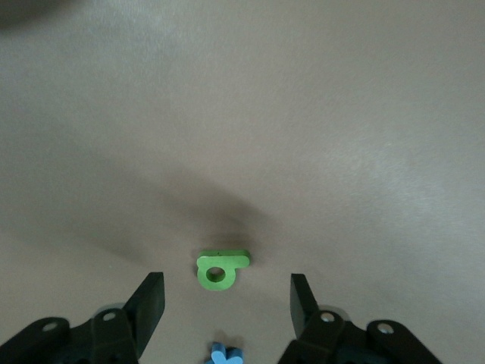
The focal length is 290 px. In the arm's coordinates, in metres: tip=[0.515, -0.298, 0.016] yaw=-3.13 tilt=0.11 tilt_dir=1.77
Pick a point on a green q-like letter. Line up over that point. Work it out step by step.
Green q-like letter: at (218, 268)
Where the gripper would land: (227, 280)
Offset right in the image ~ -0.006 m
Offset up in the image ~ 0.005 m
Image right, in the arm's axes = (cos(yaw), sin(yaw)) = (cos(-3.13), sin(-3.13)) = (-1.000, -0.012)
Image up, in the arm's axes = (-sin(yaw), cos(yaw)) = (0.012, -1.000)
Move = offset right * image right + offset up * image up = -0.006 * (-1.000, -0.012) + 0.005 * (0.012, -1.000) = (0.006, -0.005) m
New position = tip + move = (0.515, -0.298) + (0.006, -0.005) = (0.521, -0.303) m
Length of the move = sqrt(0.006**2 + (-0.005)**2) = 0.008 m
Lined up to begin with (within 0.02 m)? 0.008 < 0.02, so yes
